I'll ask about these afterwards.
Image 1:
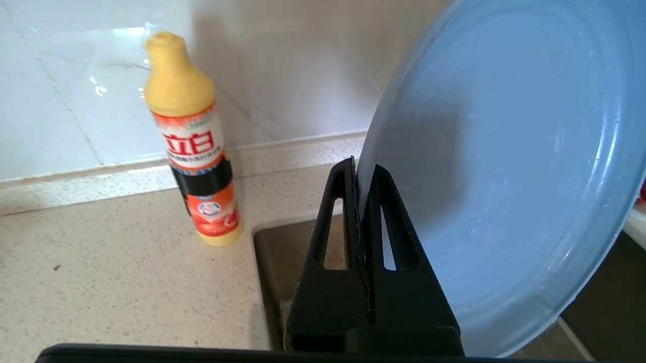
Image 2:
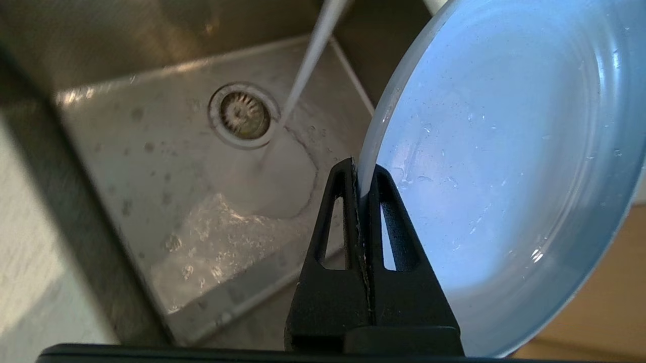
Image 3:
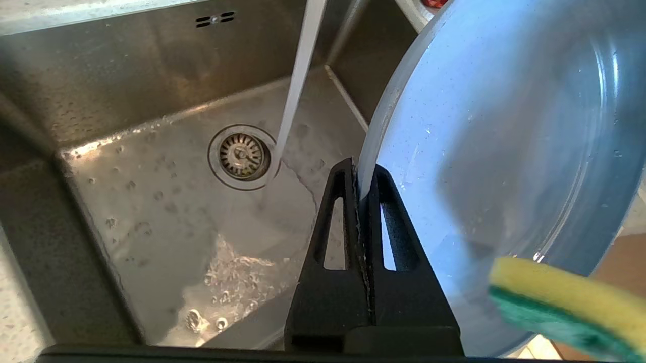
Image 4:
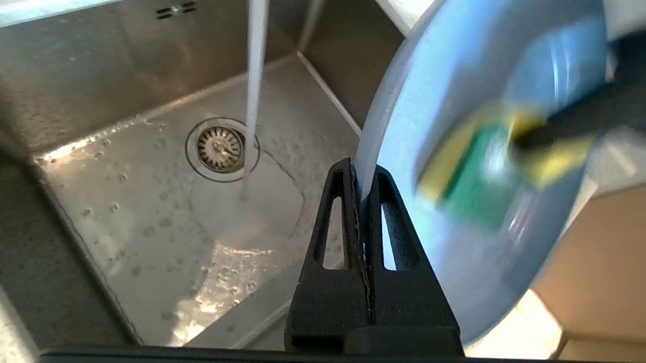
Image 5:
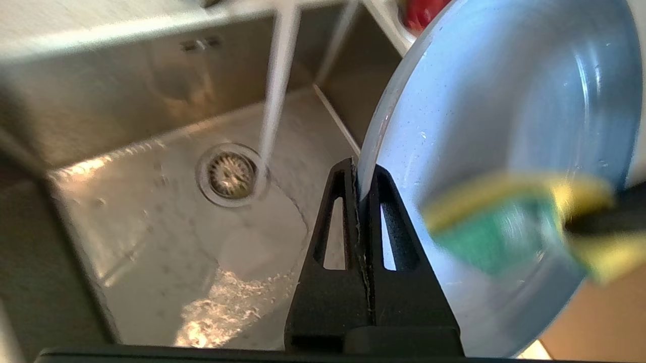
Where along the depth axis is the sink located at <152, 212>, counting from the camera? Roughly 50.5 centimetres.
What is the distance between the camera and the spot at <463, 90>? Close to 15.9 centimetres.
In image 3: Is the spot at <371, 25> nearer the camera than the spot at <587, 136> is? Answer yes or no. No.
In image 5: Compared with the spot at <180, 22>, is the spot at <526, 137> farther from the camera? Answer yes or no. No.
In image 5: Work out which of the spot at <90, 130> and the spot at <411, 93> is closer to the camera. The spot at <411, 93> is in front.
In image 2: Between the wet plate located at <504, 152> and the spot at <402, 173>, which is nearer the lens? The nearer one is the spot at <402, 173>.
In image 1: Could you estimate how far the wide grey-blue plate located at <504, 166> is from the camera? I'd estimate 18.4 centimetres.
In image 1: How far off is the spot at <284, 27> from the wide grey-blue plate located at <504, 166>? Roughly 30.6 centimetres in a straight line.
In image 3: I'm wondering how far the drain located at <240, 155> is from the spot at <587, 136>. Close to 47.4 centimetres.
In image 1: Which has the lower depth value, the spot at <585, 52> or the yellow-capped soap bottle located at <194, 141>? Closer: the spot at <585, 52>
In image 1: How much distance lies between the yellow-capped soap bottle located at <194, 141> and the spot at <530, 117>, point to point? Roughly 27.4 centimetres.
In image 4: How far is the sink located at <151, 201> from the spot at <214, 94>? About 21.8 centimetres.
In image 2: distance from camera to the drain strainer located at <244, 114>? 56.5 centimetres, roughly.
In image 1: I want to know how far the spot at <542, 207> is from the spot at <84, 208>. About 50.6 centimetres apart.
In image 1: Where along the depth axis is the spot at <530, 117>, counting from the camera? About 17.9 centimetres.
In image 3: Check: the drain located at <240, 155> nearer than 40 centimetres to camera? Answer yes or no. No.
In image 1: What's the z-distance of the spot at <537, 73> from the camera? 16.7 centimetres from the camera.
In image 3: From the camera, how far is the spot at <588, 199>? 20.6 centimetres from the camera.
